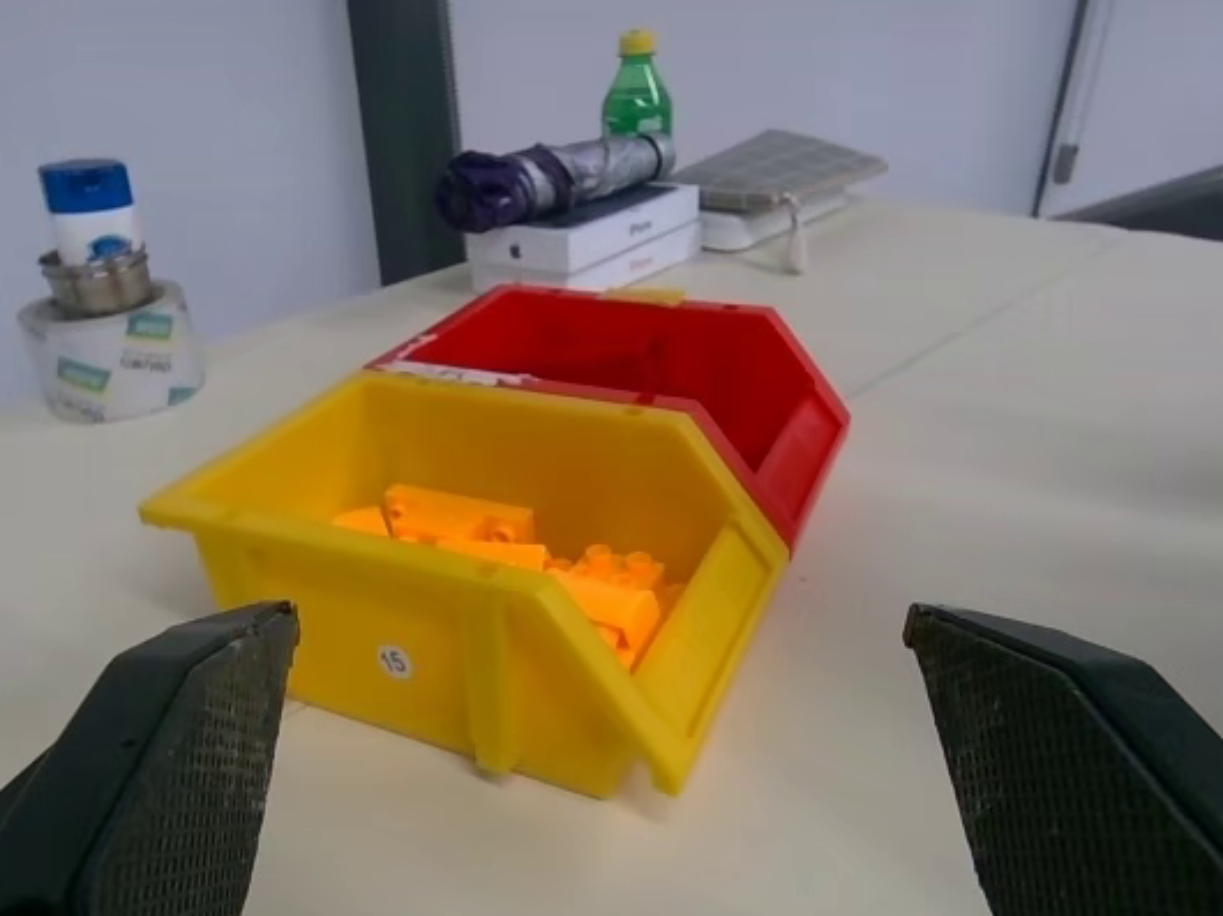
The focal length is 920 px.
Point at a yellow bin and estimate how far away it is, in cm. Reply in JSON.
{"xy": [471, 621], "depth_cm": 24.0}
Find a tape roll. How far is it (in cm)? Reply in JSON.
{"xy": [111, 361], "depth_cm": 51.6}
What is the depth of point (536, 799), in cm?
25.7
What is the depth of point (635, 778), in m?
0.260
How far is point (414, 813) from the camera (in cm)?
25.6
